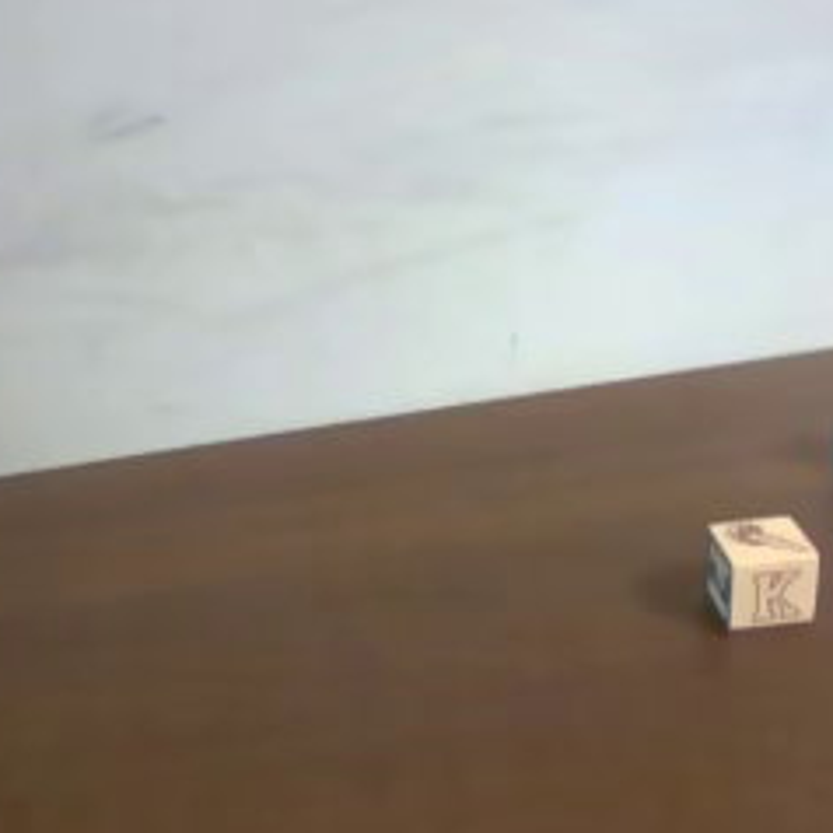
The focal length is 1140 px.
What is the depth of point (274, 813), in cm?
36.6
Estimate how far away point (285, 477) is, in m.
0.580
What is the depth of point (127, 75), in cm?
53.1
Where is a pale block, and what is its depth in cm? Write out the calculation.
Location: (761, 565)
Edge pixels: (763, 519), (763, 624)
Span in pixels = 624 - 519 = 105 px
Actual span ≈ 3.8 cm
Distance from the camera = focal length · actual span / span in pixels = 1140 · 3.8 / 105 = 41.3 cm
